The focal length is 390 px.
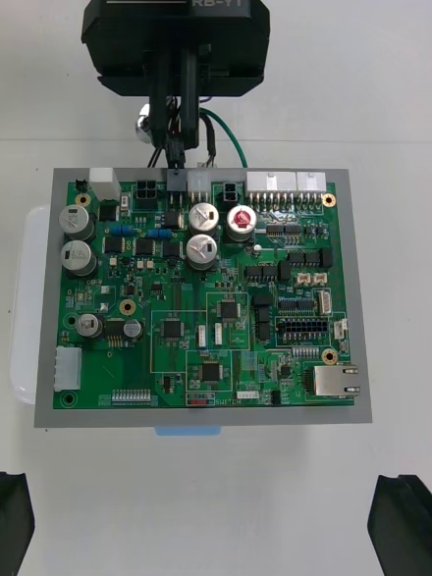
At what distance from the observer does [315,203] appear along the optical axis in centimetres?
24.3

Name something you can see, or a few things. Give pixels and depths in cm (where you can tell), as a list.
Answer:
- metal socket [146,127]
- green wire [236,141]
- white header [68,367]: 20.7 cm
- metal network jack [335,381]: 20.6 cm

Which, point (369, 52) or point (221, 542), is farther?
point (369, 52)

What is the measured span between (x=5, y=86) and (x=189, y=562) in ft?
1.720

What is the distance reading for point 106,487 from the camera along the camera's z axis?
33.5 cm

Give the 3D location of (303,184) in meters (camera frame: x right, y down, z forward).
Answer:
(0.054, -0.063, 0.239)

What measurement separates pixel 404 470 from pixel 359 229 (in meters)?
0.236

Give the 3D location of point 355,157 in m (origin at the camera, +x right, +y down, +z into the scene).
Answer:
(0.153, -0.143, 0.428)

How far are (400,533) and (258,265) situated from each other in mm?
163

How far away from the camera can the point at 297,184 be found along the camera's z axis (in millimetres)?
238

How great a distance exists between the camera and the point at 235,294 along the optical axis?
228 mm

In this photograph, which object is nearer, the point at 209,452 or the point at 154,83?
the point at 154,83

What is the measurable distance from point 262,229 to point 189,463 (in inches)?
8.97

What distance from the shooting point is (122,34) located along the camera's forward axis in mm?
241

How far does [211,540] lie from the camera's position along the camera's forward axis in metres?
0.328

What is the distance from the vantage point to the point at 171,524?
0.330 metres

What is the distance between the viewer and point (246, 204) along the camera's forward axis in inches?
9.53

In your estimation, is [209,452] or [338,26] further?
[338,26]
